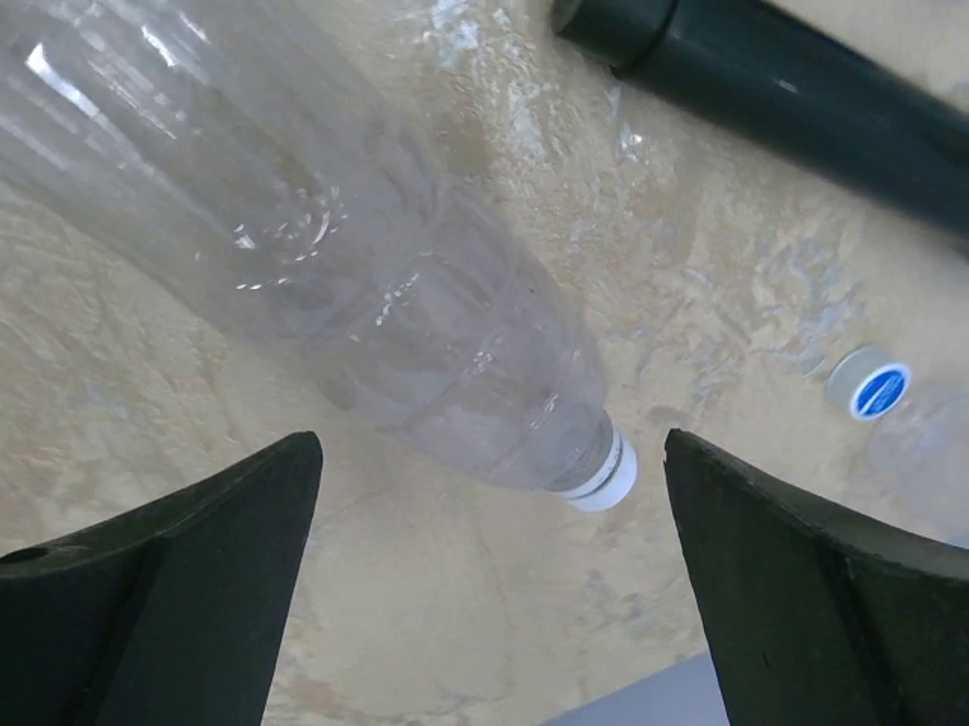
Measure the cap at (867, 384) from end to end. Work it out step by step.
Actual span ≈ 3.0 cm
Endpoints: (847, 411), (891, 355)
Span in the image = √((891 - 847)² + (411 - 355)²) = 71 px
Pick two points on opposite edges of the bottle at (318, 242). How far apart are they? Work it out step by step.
Actual span ≈ 7.8 cm
Endpoints: (249, 341), (402, 125)
Span in the image = √((402 - 249)² + (341 - 125)²) = 265 px
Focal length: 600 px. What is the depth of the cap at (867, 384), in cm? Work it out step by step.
Distance = focal length × actual span / span in the image = 600 × 3.0 / 71 = 25.4 cm
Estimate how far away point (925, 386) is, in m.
0.29
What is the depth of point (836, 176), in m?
0.18
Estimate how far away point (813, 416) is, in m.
0.28
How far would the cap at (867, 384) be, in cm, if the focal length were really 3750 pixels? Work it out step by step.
Distance = focal length × actual span / span in the image = 3750 × 3.0 / 71 = 158.5 cm
